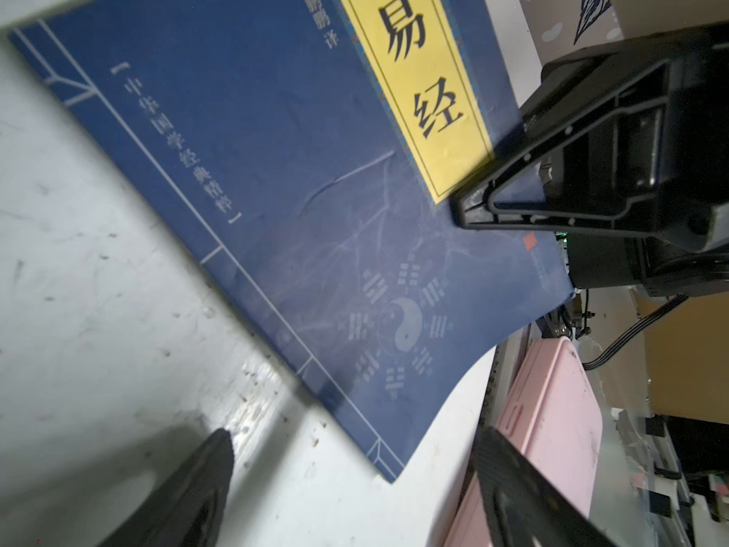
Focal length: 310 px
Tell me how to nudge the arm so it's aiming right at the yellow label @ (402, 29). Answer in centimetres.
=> 1.9 cm right; 10.9 cm up
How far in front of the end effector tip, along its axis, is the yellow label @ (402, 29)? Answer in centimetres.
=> approx. 6.8 cm
